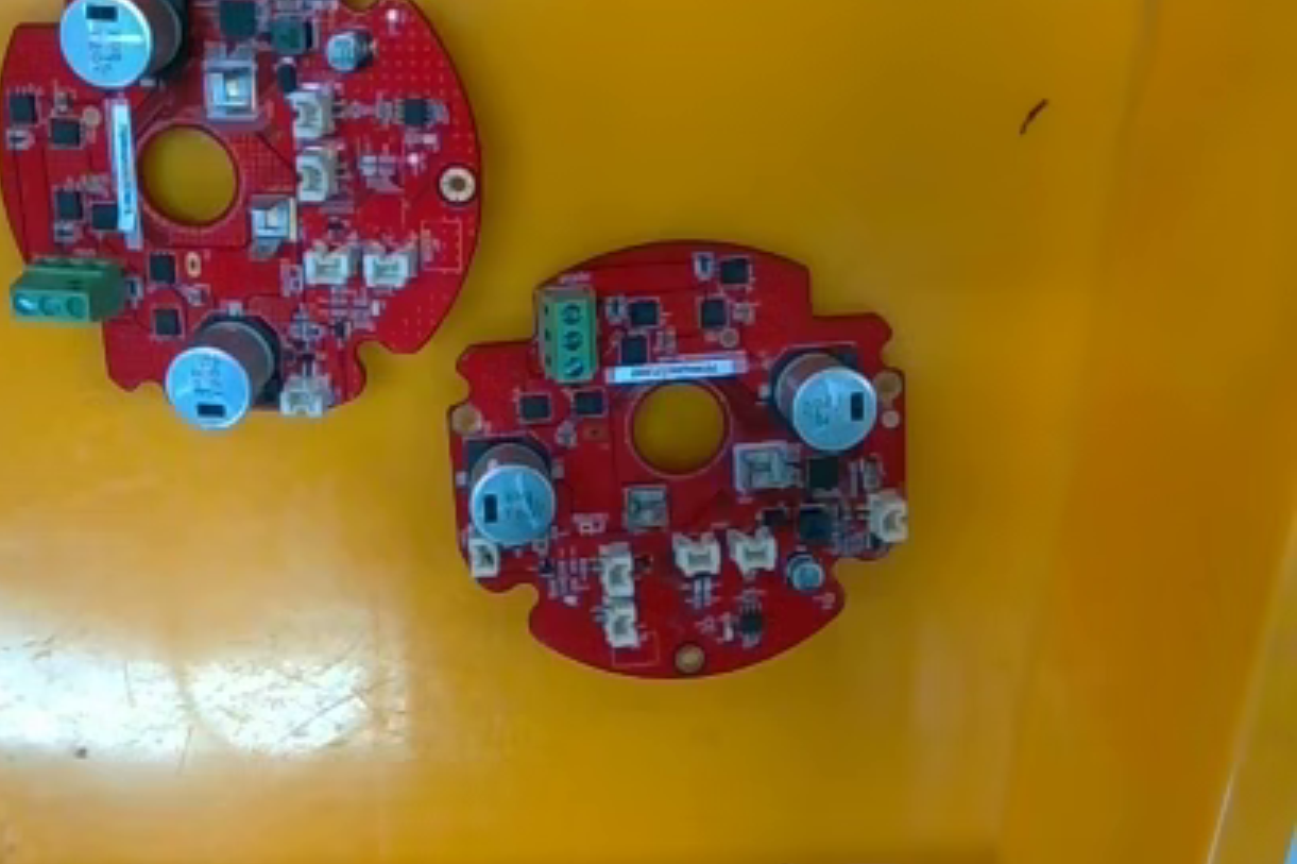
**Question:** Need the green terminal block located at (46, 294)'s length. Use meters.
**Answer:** 0.020 m

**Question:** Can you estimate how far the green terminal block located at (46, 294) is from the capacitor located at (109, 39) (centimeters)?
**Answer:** 4.9 cm

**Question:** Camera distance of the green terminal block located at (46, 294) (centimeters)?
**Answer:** 22.6 cm

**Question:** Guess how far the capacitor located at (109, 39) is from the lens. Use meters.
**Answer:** 0.207 m

